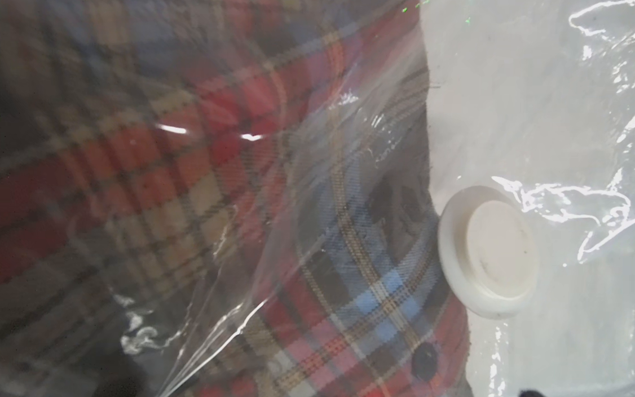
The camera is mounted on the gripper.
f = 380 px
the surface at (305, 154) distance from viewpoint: 10.9 centimetres.
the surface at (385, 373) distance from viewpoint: 14.6 centimetres.
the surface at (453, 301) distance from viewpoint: 17.7 centimetres.
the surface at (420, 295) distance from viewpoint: 15.8 centimetres.
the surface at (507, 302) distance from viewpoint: 17.9 centimetres.
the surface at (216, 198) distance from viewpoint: 9.0 centimetres.
